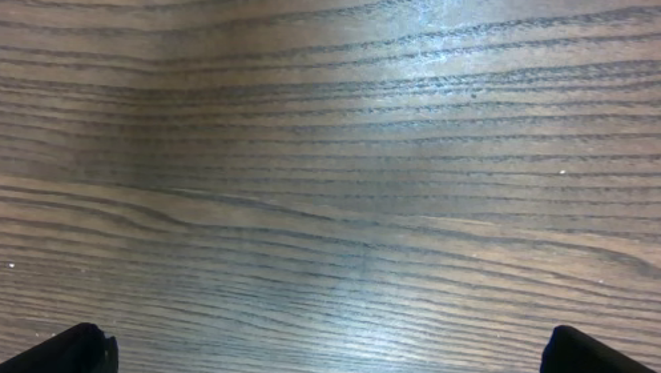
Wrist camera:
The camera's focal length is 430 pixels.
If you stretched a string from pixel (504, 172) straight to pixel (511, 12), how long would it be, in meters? Estimated: 0.059 m.
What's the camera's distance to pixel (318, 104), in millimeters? Estimated at 165 mm.
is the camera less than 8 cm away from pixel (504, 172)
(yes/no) no
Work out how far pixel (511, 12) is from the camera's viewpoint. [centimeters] The depth is 15.6 cm.
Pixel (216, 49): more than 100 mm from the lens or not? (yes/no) yes
